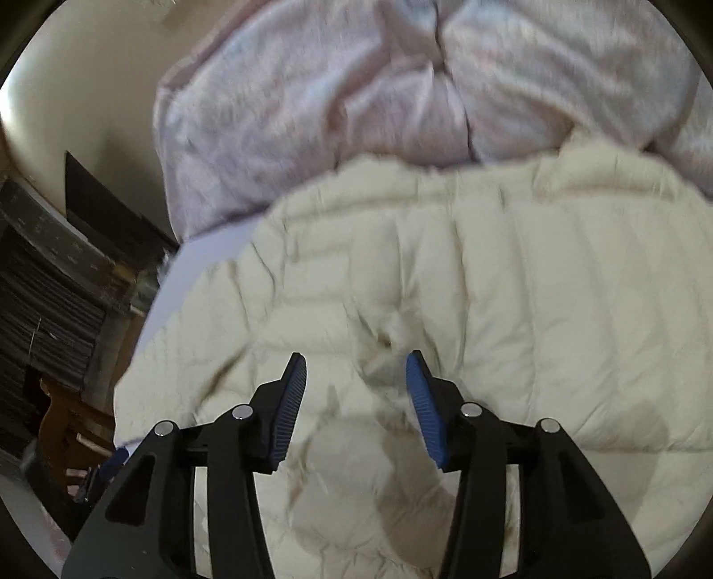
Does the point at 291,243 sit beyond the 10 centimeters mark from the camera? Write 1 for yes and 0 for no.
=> 1
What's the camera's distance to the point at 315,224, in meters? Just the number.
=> 0.262
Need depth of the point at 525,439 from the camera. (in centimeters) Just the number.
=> 6.3
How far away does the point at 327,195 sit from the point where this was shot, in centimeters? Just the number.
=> 26.4
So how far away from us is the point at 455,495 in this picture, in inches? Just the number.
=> 4.3
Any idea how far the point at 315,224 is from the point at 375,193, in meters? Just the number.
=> 0.067
